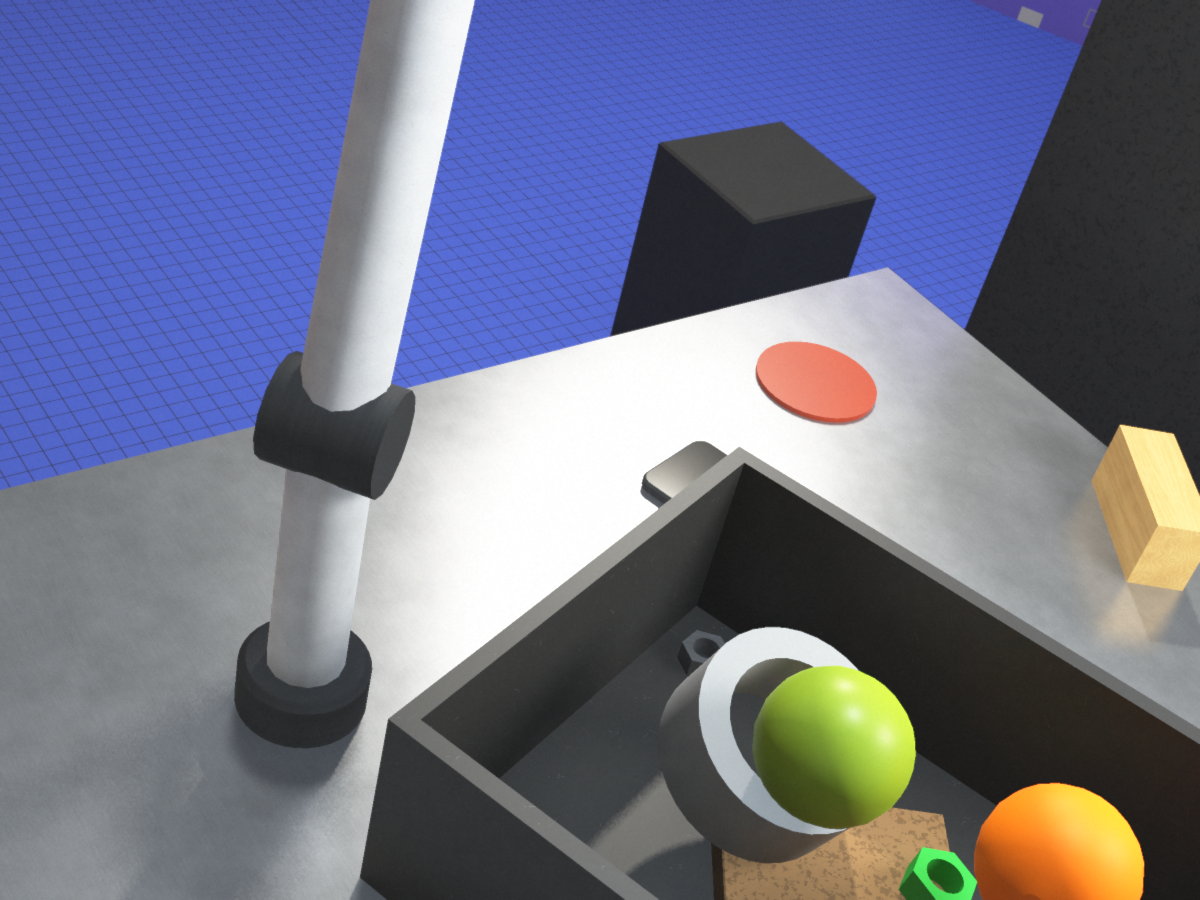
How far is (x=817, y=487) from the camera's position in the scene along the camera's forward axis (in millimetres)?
1133

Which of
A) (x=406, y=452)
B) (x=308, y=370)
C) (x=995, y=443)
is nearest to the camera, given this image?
(x=308, y=370)

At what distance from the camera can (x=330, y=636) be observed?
2.755 feet

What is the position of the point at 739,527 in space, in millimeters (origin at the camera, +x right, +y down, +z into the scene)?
(82, 45, 964)

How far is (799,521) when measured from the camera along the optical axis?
93.5 centimetres

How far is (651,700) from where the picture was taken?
94.5 cm

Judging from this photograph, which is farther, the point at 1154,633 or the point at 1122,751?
the point at 1154,633

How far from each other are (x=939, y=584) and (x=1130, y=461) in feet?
1.046

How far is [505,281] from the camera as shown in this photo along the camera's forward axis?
2709 mm

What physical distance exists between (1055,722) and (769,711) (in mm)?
199

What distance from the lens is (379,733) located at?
2.922 feet

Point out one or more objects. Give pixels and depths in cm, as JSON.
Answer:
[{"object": "block", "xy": [1150, 507], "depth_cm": 110.4}, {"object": "coaster", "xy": [816, 381], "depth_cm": 122.5}]

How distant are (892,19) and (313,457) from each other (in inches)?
133.82

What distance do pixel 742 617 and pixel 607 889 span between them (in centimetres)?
31.9

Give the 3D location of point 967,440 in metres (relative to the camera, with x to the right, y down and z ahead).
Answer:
(0.271, -0.007, 1.212)

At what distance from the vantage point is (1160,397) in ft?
4.555

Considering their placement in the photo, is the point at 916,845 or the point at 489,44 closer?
the point at 916,845

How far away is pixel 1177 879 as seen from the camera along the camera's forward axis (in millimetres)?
881
